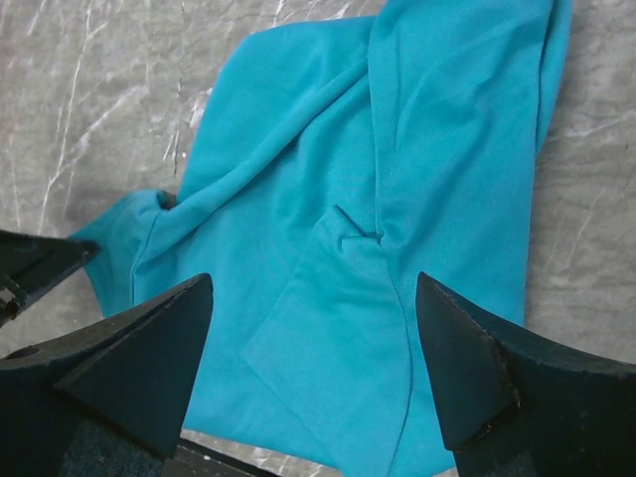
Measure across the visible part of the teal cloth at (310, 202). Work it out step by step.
Real size ≈ 31.9 cm
Edge pixels: (271, 448), (340, 21)
Apparent size = √((340 - 271)² + (448 - 21)²) = 433 px
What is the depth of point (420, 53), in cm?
20.5
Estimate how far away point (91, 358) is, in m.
0.07
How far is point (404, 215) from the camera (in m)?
0.23
